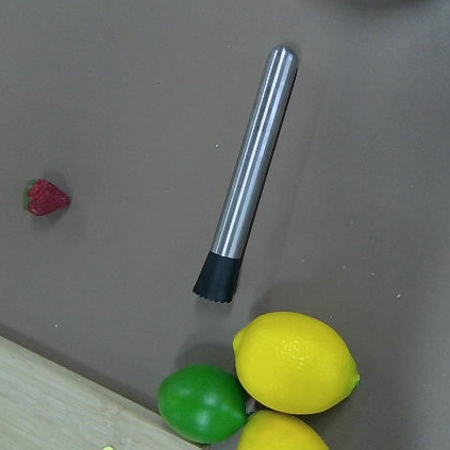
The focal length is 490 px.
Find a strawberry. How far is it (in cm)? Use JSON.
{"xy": [45, 198], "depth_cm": 42.5}
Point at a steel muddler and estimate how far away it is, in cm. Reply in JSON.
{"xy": [251, 172], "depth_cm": 38.5}
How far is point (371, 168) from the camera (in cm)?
38.2
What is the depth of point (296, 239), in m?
0.392
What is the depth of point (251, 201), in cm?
38.7
